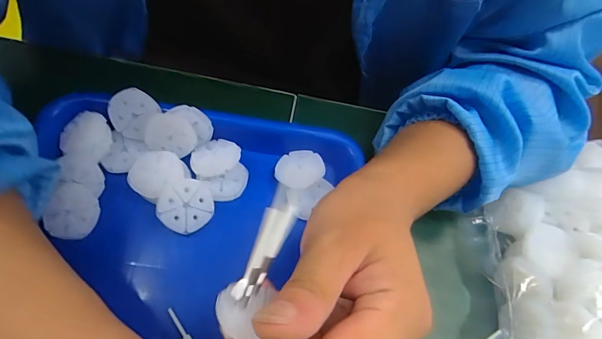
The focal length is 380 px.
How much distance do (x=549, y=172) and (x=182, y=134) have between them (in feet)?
0.90

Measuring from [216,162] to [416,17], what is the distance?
0.627ft

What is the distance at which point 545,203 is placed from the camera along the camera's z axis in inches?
11.31

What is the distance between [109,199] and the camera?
0.28 metres

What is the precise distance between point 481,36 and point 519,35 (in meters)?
0.03

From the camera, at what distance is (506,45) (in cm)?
28.8

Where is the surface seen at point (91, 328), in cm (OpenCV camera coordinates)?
(-9.4, 7.2, 17.1)

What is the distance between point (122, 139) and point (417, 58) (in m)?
0.26

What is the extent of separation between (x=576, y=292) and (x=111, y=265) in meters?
0.31

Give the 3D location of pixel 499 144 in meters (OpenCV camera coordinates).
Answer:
(0.135, -0.017, 0.259)

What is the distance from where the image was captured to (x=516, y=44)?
0.932 feet

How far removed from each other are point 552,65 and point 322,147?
18.0 cm

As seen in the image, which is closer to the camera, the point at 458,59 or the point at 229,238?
the point at 229,238

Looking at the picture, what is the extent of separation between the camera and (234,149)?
293 millimetres

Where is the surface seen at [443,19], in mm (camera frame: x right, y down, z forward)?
(109, -114, 289)

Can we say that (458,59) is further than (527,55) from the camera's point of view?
Yes

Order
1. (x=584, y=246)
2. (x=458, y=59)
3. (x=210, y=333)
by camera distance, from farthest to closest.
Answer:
(x=458, y=59) > (x=584, y=246) > (x=210, y=333)

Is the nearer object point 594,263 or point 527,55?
point 594,263

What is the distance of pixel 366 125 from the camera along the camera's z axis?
325 millimetres

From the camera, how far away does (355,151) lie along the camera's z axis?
0.30 metres

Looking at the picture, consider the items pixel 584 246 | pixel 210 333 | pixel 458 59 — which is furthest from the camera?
pixel 458 59

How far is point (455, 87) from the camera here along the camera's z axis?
0.26m

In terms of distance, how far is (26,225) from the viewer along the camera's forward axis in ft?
0.60
